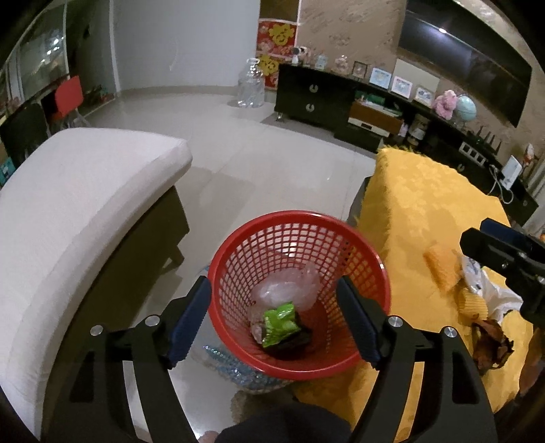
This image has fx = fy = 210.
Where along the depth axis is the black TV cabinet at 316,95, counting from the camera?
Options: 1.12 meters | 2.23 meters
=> 1.12 meters
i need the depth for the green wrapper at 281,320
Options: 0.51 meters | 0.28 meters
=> 0.28 meters
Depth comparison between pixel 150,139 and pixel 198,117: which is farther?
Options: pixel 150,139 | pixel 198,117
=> pixel 198,117
